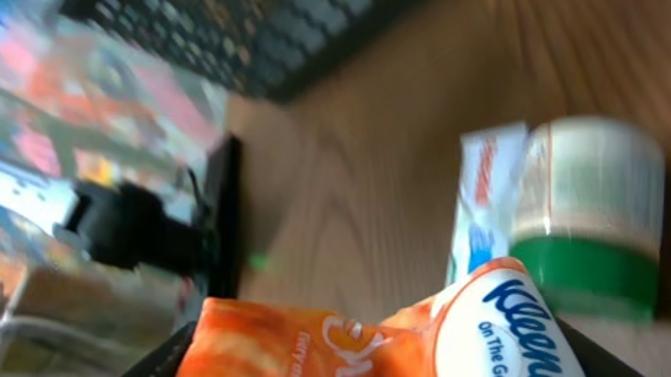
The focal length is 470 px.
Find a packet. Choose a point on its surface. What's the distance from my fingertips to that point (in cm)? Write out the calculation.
Where the fingertips would meet: at (354, 356), depth ≈ 9.5 cm
Packet: at (297, 376), depth ≈ 8.0 cm
Ahead = object depth - fingertip depth = 8.0 - 9.5 = -1.5 cm
Right of the fingertips ≈ -1.0 cm
Down from the fingertips ≈ -0.2 cm
Straight-line distance = sqrt(ahead^2 + right^2 + down^2) = sqrt((-1.5)^2 + (-1.0)^2 + (-0.2)^2) = 1.8 cm
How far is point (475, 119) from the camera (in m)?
0.37
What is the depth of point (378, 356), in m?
0.09
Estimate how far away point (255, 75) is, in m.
0.58
